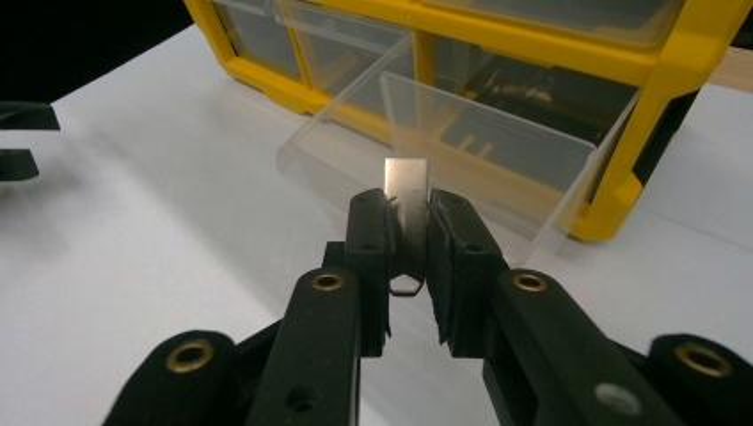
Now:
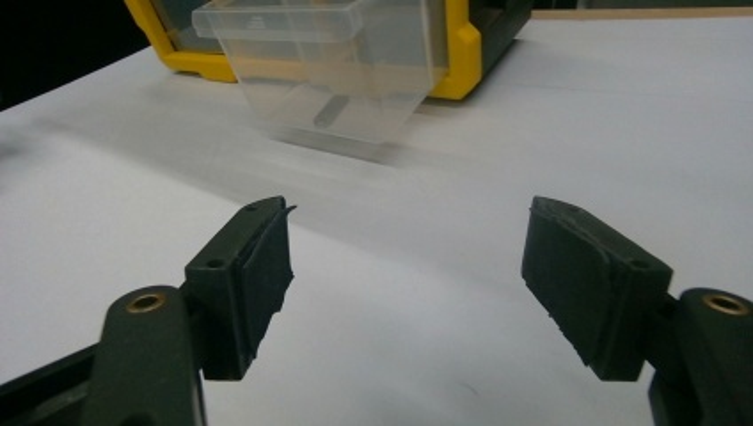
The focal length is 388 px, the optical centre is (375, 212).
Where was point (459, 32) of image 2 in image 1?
[617, 191]
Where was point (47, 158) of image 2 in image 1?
[105, 203]
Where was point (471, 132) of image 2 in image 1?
[598, 297]
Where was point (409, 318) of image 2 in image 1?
out of view
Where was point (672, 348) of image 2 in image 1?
on the gripper
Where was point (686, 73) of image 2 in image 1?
out of view
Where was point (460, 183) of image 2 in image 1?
hidden
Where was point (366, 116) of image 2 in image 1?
hidden
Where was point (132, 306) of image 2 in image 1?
on the gripper
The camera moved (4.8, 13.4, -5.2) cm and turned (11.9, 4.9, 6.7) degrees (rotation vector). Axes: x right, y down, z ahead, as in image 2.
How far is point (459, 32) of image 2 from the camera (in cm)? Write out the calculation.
Match in image 1: (617, 191)
Lens distortion: small
Corrected for the turn = (617, 191) rotated by (-11.9, -4.9, -6.7) degrees = (575, 246)
Parallax in y = 246 - 32 = 214 px
Pixels from centre = 246 - 212 = 34 px
Depth = (focal length × move down - pixels from centre × move ahead) / parallax = (388 × 13.4 - 34 × (-5.2)) / 214 = (5199.2 - (-176.8)) / 214 = 5376 / 214 = 25.1 cm
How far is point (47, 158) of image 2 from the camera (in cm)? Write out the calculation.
Match in image 1: (105, 203)
Lens distortion: small
Corrected for the turn = (105, 203) rotated by (-11.9, -4.9, -6.7) degrees = (50, 324)
Parallax in y = 324 - 158 = 166 px
Pixels from centre = 324 - 212 = 112 px
Depth = (focal length × move down - pixels from centre × move ahead) / parallax = (388 × 13.4 - 112 × (-5.2)) / 166 = (5199.2 - (-582.4)) / 166 = 5781.6 / 166 = 34.8 cm
